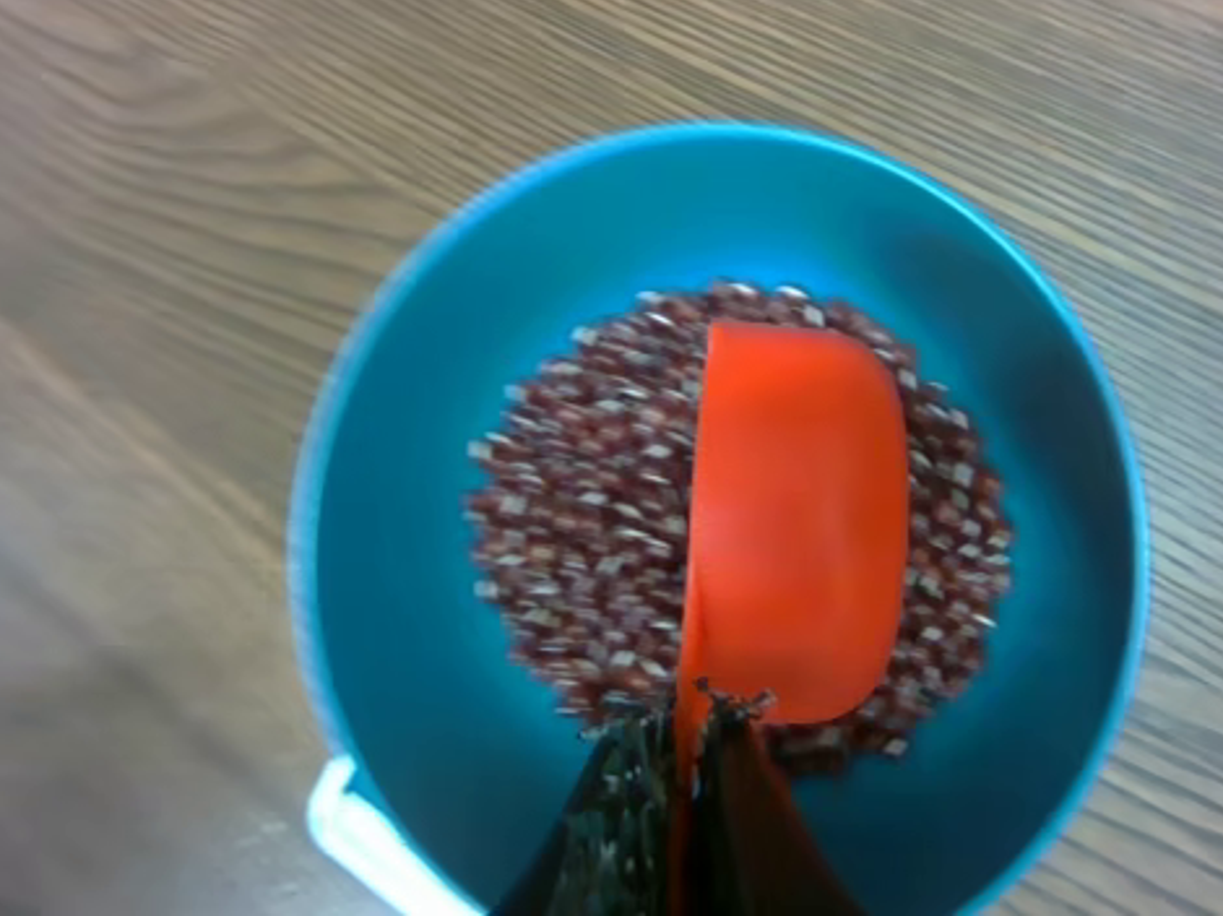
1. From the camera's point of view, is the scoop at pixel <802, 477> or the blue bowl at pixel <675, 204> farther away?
blue bowl
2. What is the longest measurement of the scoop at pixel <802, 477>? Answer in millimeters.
52
